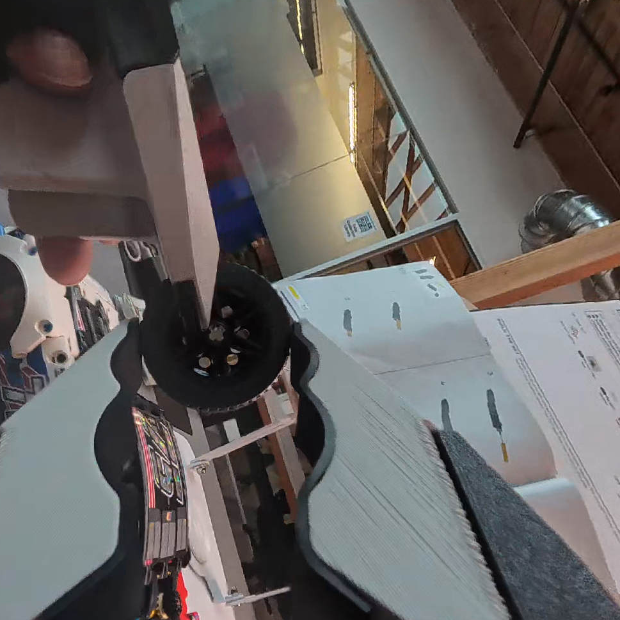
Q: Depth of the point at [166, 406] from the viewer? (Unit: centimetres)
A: Approximately 56.1 cm
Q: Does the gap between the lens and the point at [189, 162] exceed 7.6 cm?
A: Yes
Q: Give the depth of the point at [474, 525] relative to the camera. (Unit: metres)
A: Approximately 0.078 m
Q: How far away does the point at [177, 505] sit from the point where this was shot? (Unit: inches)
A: Approximately 11.0 in
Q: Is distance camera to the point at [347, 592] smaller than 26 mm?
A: No
